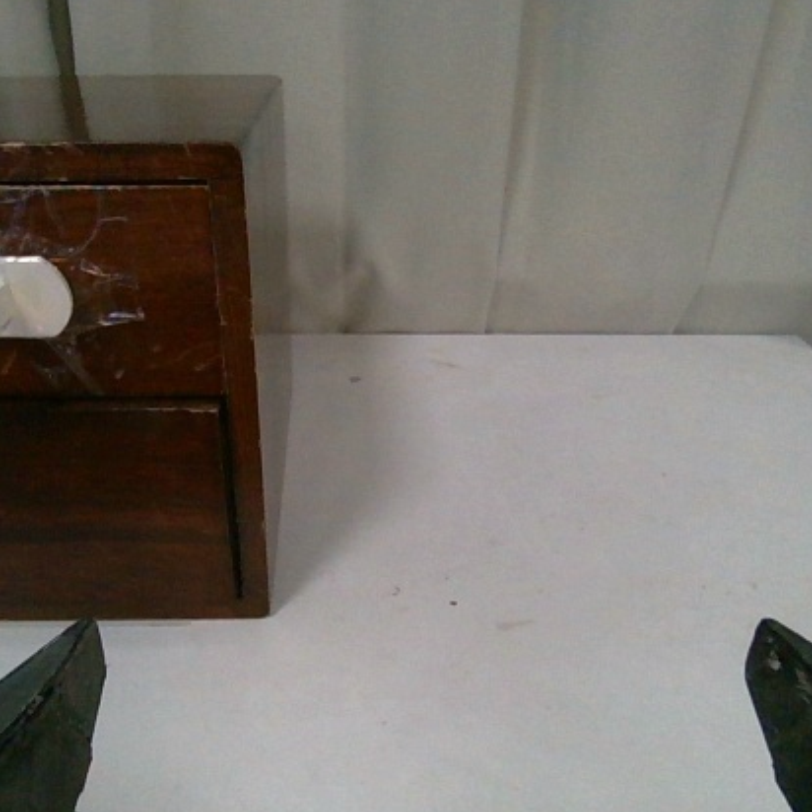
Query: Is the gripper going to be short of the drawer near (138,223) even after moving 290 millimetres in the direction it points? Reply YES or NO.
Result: NO
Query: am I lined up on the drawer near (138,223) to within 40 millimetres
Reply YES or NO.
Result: NO
